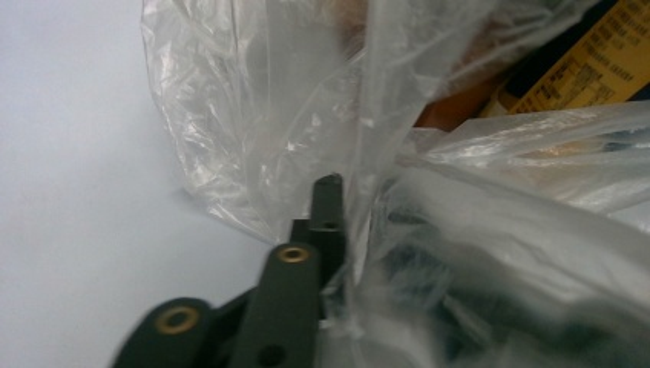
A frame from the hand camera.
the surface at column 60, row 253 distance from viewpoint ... 11.0 cm
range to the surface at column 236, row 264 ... 11.4 cm
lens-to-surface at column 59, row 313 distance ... 10.0 cm
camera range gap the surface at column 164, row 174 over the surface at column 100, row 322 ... 3.0 cm
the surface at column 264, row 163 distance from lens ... 10.7 cm
